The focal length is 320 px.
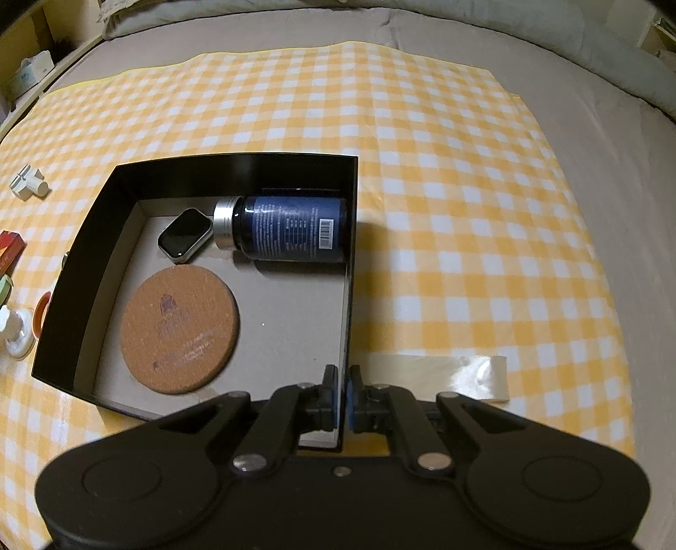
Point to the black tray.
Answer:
(350,220)

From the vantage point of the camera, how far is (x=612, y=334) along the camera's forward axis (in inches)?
8.26

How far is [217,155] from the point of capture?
7.09 inches

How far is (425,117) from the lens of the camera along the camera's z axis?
0.997 feet

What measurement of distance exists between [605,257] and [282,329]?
12.99 inches

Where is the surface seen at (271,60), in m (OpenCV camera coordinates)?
(-0.108, -0.343, 0.367)

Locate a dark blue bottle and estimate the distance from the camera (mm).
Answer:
(292,228), 180 mm

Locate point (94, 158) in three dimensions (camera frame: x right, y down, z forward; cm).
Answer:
(-32.0, -16.9, 28.1)

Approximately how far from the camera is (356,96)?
313 millimetres

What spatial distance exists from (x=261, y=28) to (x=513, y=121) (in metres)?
0.506

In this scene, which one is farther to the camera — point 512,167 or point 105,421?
point 512,167

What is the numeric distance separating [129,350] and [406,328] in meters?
0.190

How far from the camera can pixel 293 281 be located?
212 millimetres

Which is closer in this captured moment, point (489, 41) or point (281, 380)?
point (281, 380)

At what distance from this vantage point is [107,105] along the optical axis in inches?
13.08

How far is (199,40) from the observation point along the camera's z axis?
435mm

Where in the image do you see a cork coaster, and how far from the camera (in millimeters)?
(180, 330), 185 millimeters

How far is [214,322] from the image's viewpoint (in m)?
0.189

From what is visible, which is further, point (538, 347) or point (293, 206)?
point (538, 347)

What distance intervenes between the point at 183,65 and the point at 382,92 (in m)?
0.351
